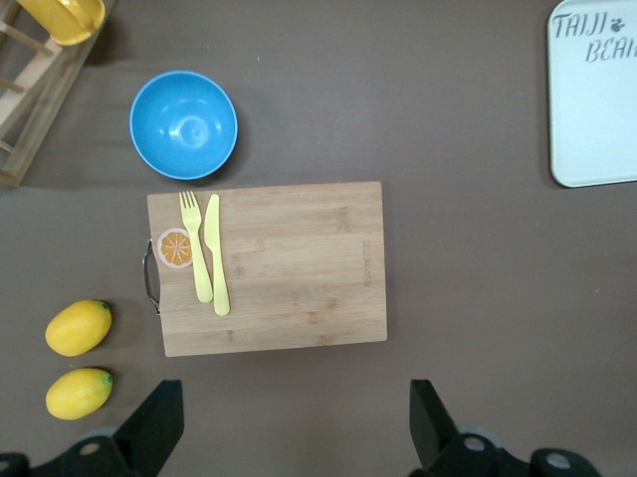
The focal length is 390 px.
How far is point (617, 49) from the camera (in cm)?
56.4
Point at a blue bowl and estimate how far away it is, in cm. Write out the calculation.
Location: (184, 126)
Edges: (144, 86), (222, 164)
Size in the image = √((222 − 144)² + (164 − 86)²) = 110 px
Actual size ≈ 13.4 cm
Depth = focal length × actual size / size in the image = 390 × 13.4 / 110 = 47.5 cm
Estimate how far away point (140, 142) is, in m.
0.491
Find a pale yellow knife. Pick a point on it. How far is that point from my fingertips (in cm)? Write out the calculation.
Where the fingertips would meet: at (297, 388), depth ≈ 16.4 cm
Pale yellow knife: at (211, 228), depth ≈ 53.9 cm
Ahead = object depth − fingertip depth = 53.9 − 16.4 = 37.5 cm
Right of the fingertips ≈ -14.4 cm
Down from the fingertips ≈ -8.3 cm
Distance = √(ahead² + right² + down²) = √(37.5² + (-14.4)² + (-8.3)²) = 41.0 cm
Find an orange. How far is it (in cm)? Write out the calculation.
Location: (173, 243)
Edges: (174, 228), (174, 267)
Size in the image = 267 − 228 = 39 px
Actual size ≈ 5.6 cm
Depth = focal length × actual size / size in the image = 390 × 5.6 / 39 = 56.0 cm
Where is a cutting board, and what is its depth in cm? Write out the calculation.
Location: (304, 247)
Edges: (158, 274), (384, 263)
Size in the image = √((384 − 158)² + (274 − 263)²) = 226 px
Actual size ≈ 32.3 cm
Depth = focal length × actual size / size in the image = 390 × 32.3 / 226 = 55.7 cm
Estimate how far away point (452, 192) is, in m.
0.573
